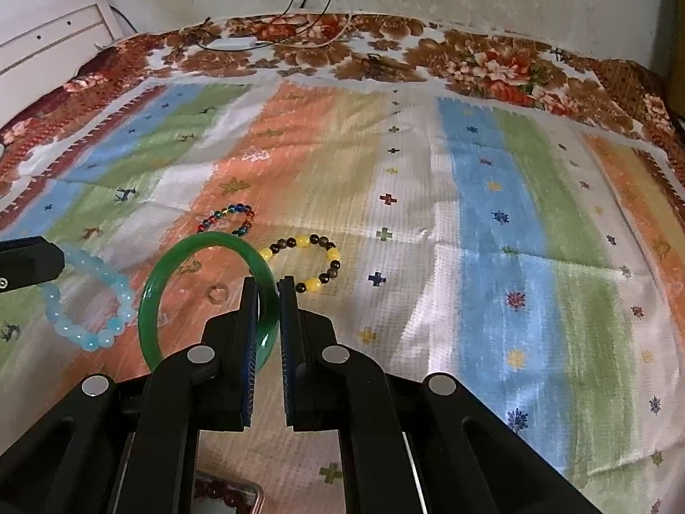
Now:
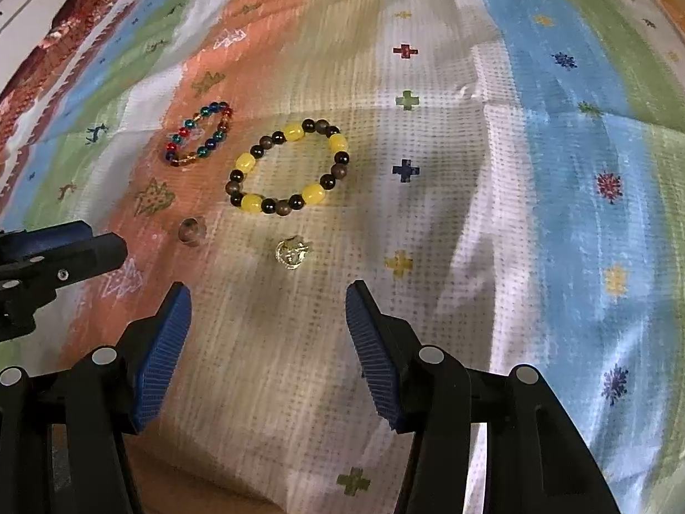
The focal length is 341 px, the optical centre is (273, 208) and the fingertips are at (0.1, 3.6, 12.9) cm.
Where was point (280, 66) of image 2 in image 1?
[294, 190]
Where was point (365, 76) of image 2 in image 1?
[358, 212]
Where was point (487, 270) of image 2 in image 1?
[424, 343]
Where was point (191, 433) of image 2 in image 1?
[203, 437]
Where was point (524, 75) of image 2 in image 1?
[468, 226]
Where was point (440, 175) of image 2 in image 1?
[400, 285]
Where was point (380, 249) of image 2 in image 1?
[355, 325]
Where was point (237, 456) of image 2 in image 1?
[241, 454]
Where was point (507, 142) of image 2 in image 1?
[447, 269]
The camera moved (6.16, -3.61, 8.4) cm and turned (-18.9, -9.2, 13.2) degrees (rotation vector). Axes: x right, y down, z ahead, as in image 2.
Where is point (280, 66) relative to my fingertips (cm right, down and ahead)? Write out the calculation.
Match in image 1: (294, 190)
Lens distortion: small
With the camera's turn undone = (294, 190) rotated by (18.9, 9.2, -13.2) degrees = (335, 58)
Parallax in x = 335 - 280 = 55 px
Pixels from centre = 335 - 273 = 62 px
Depth = (focal length * move right - pixels from centre * move ahead) / parallax = (341 * 6.16 - 62 * 8.4) / 55 = (2100.56 - 520.8) / 55 = 1579.76 / 55 = 28.7 cm
Right of the camera ~ 0.6 cm
Down from the camera ~ -12.7 cm
Offset = (right, down, depth) - fingertips = (0.6, -12.7, 28.7) - (0.1, 3.6, 12.9) = (0.5, -16.3, 15.8) cm
Would the fingertips close on that exact spot? no
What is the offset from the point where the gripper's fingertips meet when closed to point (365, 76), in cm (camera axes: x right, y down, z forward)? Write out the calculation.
Match in image 1: (358, 212)
Lens distortion: too large to triangulate
Depth by eye ~ 23.9 cm
Right of the camera ~ 7.0 cm
Down from the camera ~ -10.1 cm
Offset = (right, down, depth) - fingertips = (7.0, -10.1, 23.9) - (0.1, 3.6, 12.9) = (6.9, -13.7, 11.0) cm
Would the fingertips close on that exact spot? no
